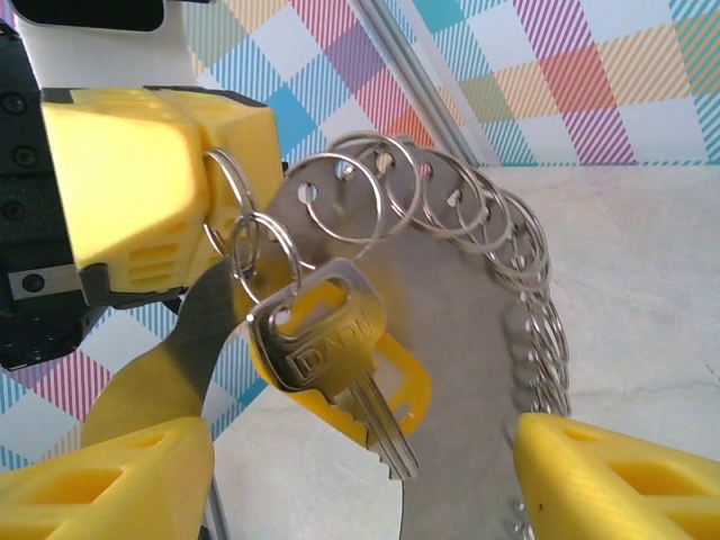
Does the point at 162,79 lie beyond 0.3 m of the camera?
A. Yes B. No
B.
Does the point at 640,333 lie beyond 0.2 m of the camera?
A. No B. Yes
B.
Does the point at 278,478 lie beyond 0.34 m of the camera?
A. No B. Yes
B.
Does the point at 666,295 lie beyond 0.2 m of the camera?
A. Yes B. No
A.
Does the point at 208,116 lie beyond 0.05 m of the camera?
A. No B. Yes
B.
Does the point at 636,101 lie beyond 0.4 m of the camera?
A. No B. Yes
B.
